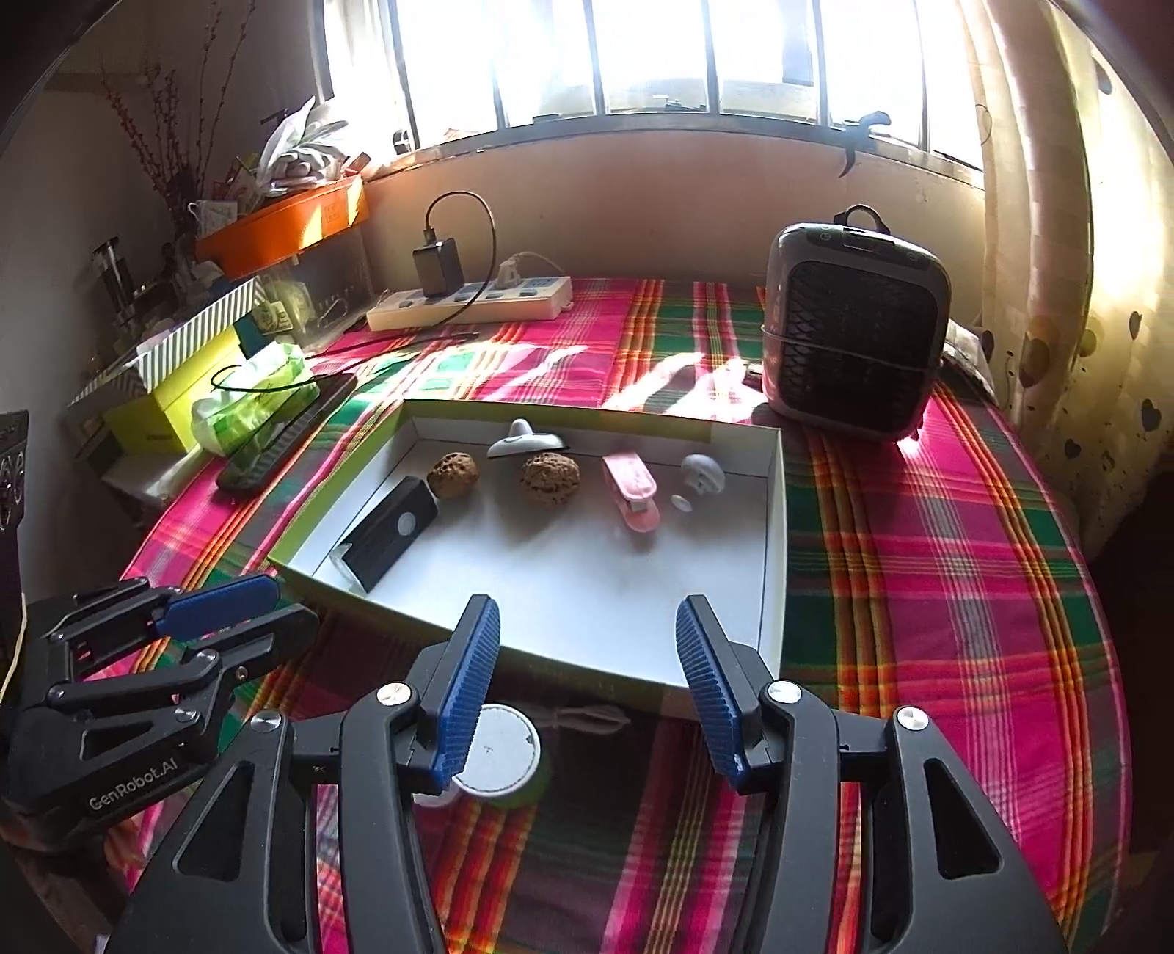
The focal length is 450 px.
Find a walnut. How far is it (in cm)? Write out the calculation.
Position in the image: (548, 478)
Edge pixels: (519, 478), (579, 478)
Span in the image = 579 - 519 = 60 px
Real span ~ 3.1 cm
Depth = focal length * real span / span in the image = 450 * 3.1 / 60 = 23.2 cm
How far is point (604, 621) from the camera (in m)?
0.195
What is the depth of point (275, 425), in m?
0.366
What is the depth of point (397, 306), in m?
0.492
